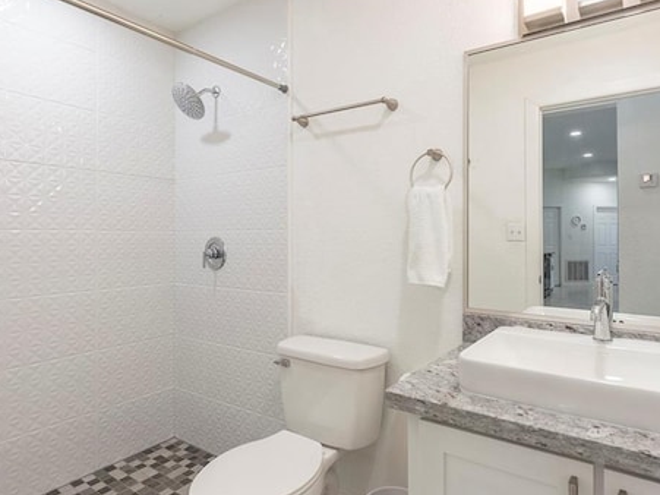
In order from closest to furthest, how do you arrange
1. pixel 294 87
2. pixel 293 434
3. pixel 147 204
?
pixel 293 434, pixel 294 87, pixel 147 204

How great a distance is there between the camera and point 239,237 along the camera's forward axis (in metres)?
2.11

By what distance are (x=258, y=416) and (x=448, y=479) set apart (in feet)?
4.23

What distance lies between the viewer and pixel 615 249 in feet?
4.02

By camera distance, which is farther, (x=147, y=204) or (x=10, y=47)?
(x=147, y=204)

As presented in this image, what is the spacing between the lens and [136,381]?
7.42 feet

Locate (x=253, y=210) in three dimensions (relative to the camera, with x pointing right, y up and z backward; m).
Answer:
(-0.37, 0.18, -2.05)

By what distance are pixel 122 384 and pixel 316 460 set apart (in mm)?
1297

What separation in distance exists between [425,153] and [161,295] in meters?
1.65

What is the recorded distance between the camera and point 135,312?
7.36 feet

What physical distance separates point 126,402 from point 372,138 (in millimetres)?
1810

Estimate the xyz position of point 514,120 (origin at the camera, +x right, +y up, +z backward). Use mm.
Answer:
(615, 421, -1362)

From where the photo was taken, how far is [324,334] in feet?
5.94

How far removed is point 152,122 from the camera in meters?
2.31

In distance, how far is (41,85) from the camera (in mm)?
1890

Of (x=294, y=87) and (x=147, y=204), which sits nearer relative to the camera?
(x=294, y=87)

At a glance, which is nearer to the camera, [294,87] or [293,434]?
[293,434]

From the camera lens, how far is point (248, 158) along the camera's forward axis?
6.79 feet

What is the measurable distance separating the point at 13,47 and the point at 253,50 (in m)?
1.00

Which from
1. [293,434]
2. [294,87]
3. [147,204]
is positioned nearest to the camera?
[293,434]

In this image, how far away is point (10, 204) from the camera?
181 cm

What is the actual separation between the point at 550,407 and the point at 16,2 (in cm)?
246

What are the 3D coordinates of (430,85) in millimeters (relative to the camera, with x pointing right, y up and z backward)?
(368, 586, -1491)
